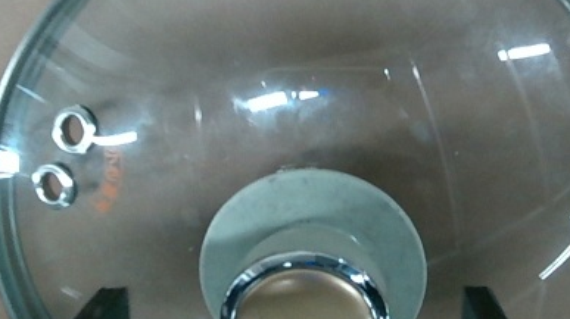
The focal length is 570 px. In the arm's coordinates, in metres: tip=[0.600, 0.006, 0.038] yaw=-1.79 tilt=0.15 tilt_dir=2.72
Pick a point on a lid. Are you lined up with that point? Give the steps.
Lid: at (366, 34)
Spot straight below the gripper: (297, 301)
Gap right in the picture ~ 0.021 m
Gap up in the picture ~ 0.070 m
Picture right, in the arm's axes = (cos(yaw), sin(yaw)) = (cos(-1.79), sin(-1.79)) = (-0.217, -0.976)
Picture up, in the arm's axes = (-sin(yaw), cos(yaw)) = (0.976, -0.217)
Move = gap right * picture right + gap up * picture up = 0.021 * (-0.217, -0.976) + 0.070 * (0.976, -0.217) = (0.064, -0.036) m
New position = tip + move = (0.600, 0.006) + (0.064, -0.036) = (0.664, -0.030) m
Distance to move = sqrt(0.064**2 + (-0.036)**2) = 0.073 m
Lined up (within 0.02 m)? 0.073 >= 0.02, so no
